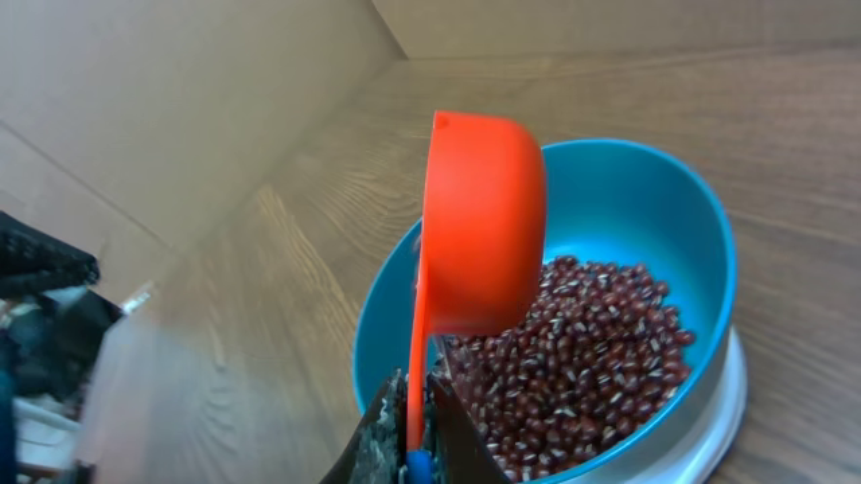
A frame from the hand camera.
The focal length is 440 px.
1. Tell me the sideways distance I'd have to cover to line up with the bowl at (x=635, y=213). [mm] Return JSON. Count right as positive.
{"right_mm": 103}
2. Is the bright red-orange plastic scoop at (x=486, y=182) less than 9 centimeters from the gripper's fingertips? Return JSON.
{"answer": true}
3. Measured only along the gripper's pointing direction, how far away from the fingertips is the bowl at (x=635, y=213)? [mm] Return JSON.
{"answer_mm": 133}
